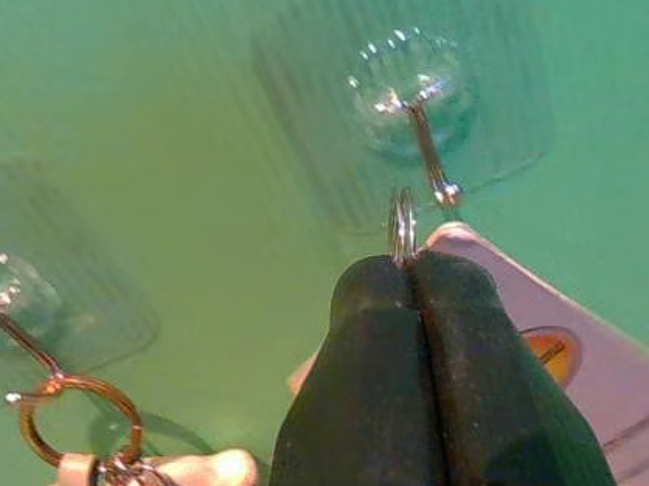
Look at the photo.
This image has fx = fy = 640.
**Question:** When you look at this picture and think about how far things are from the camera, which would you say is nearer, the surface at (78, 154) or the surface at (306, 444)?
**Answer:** surface at (306, 444)

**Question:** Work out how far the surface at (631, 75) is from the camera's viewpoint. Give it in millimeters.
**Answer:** 131

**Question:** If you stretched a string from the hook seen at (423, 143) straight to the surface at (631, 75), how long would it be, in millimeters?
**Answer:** 47

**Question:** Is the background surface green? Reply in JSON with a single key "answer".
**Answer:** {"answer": "yes"}

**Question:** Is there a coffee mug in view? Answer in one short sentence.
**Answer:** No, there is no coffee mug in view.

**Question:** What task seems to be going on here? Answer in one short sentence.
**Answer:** The gripper seems to be hanging a metal ring on a wall hook or taking it off.

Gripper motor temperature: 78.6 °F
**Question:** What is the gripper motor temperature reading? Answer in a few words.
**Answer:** 78.6 °F

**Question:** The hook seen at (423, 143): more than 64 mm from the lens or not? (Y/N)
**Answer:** Y

